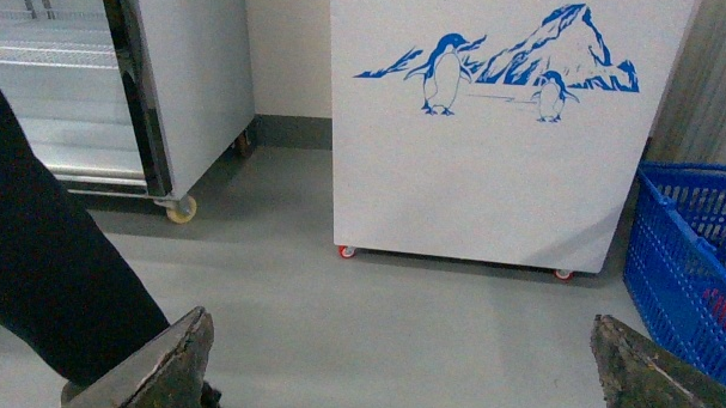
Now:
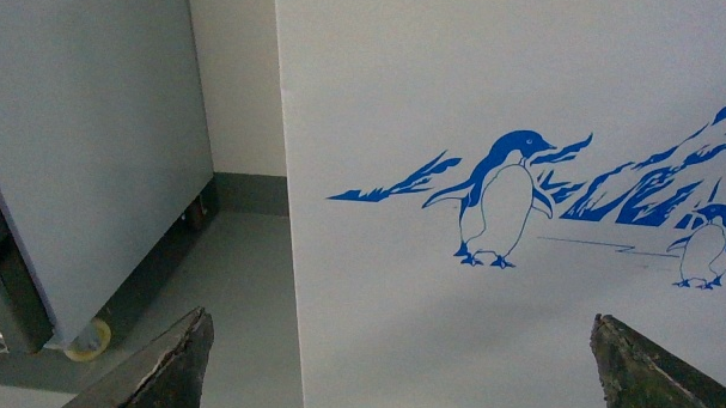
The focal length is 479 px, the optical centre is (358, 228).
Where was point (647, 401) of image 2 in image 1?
on the gripper
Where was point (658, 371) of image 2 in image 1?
on the gripper
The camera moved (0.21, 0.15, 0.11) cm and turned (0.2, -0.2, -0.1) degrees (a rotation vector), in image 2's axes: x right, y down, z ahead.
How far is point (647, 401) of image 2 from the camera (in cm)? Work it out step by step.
In image 1: it moves with the camera, so can't triangulate
Depth by eye ≈ 8.2 cm
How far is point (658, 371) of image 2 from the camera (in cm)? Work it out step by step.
In image 1: it moves with the camera, so can't triangulate
Depth by eye ≈ 8.0 cm
